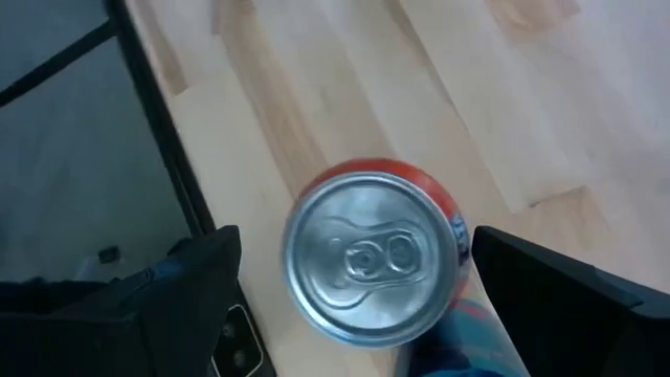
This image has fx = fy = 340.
the spot at (574, 73) z distance from camera = 0.200 metres
the spot at (272, 286) depth estimate = 0.240 metres
the spot at (567, 275)/the spot at (573, 111) closer to camera = The spot at (567, 275)
nearer item, the spot at (382, 88) vs the spot at (349, 227) = The spot at (349, 227)
